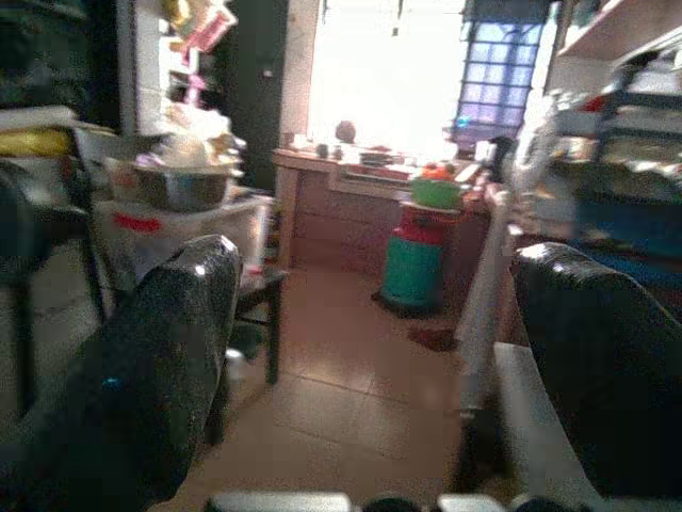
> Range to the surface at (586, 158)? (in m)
about 1.034 m
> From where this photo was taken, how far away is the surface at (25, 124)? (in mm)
about 1022 mm
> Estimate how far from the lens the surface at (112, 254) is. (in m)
about 1.146 m
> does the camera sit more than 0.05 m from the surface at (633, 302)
yes
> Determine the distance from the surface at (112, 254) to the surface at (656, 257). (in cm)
about 128.9 cm
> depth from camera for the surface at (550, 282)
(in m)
about 0.087 m
